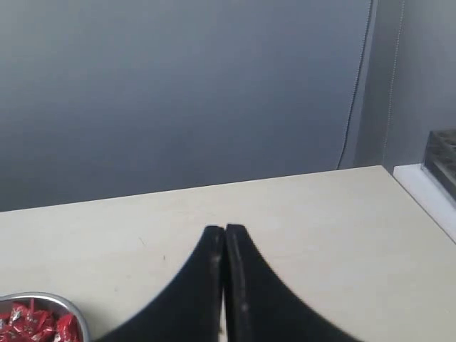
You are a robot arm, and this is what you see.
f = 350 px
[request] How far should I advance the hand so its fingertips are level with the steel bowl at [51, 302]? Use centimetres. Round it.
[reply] about 27 centimetres
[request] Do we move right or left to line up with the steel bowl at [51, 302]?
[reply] left
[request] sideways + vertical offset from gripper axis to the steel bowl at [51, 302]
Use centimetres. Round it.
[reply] left: 22 centimetres; down: 27 centimetres
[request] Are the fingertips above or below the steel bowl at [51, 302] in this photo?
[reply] above
